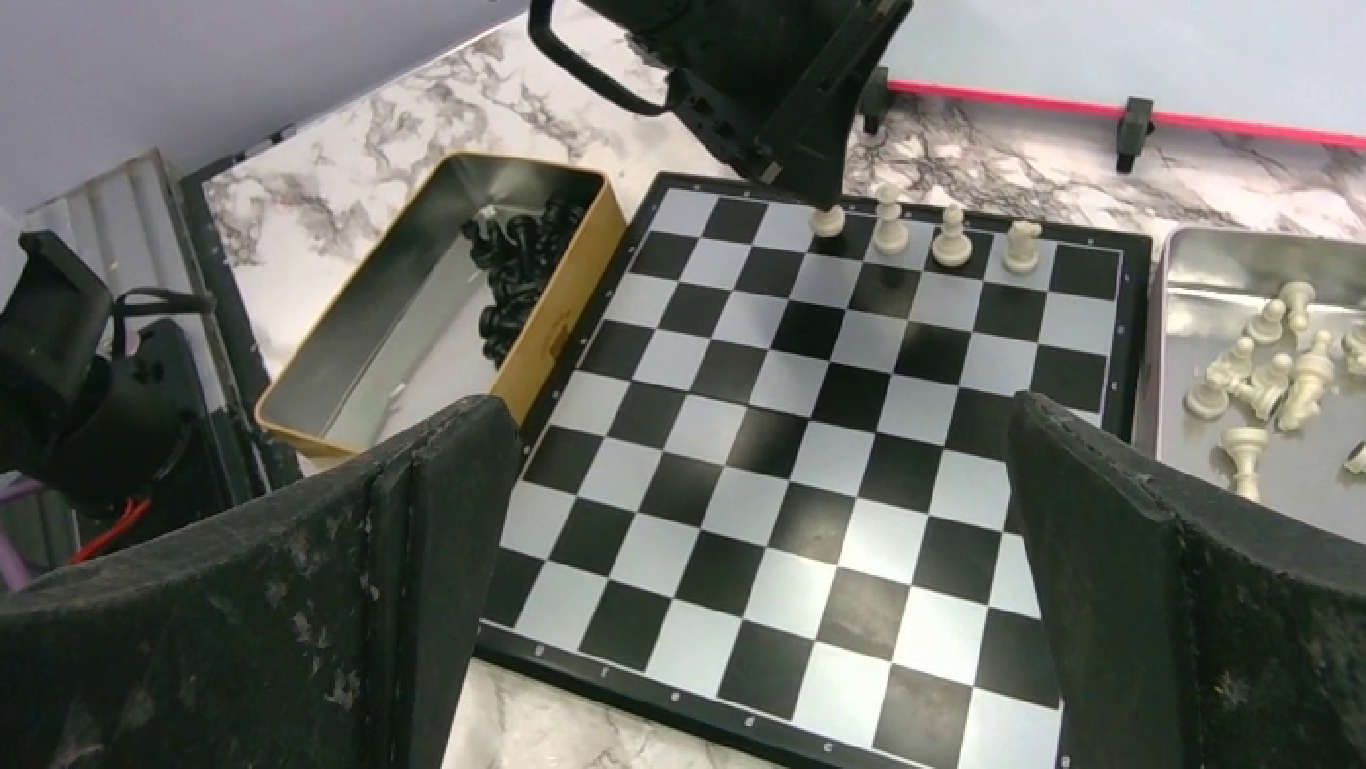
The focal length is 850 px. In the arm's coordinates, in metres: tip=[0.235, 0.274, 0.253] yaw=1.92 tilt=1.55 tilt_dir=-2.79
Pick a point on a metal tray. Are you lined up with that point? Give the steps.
Metal tray: pixel (1228, 269)
Going straight down, the gripper lands at: (852, 721)
Error right in the image ≈ 0.194 m
Error up in the image ≈ 0.192 m
Image right, in the arm's axes = (cos(yaw), sin(yaw)) = (cos(1.92), sin(1.92)) = (-0.342, 0.940)
Image up, in the arm's axes = (-sin(yaw), cos(yaw)) = (-0.940, -0.342)
Move = error right × image right + error up × image up = 0.194 × (-0.342, 0.940) + 0.192 × (-0.940, -0.342) = (-0.247, 0.117) m
New position = tip + move = (0.235, 0.274) + (-0.247, 0.117) = (-0.012, 0.391) m
Distance to move = √((-0.247)² + 0.117²) = 0.273 m
Lined up (within 0.02 m)? 0.273 ≥ 0.02, so no
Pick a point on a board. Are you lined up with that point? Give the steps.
Board: pixel (766, 584)
Going straight down, the gripper lands at: (852, 721)
Error right in the image ≈ -0.034 m
Error up in the image ≈ 0.054 m
Image right, in the arm's axes = (cos(yaw), sin(yaw)) = (cos(1.92), sin(1.92)) = (-0.342, 0.940)
Image up, in the arm's axes = (-sin(yaw), cos(yaw)) = (-0.940, -0.342)
Move = error right × image right + error up × image up = -0.034 × (-0.342, 0.940) + 0.054 × (-0.940, -0.342) = (-0.039, -0.050) m
New position = tip + move = (0.235, 0.274) + (-0.039, -0.050) = (0.196, 0.224) m
Distance to move = √((-0.039)² + (-0.050)²) = 0.063 m
Lined up (within 0.02 m)? 0.063 ≥ 0.02, so no
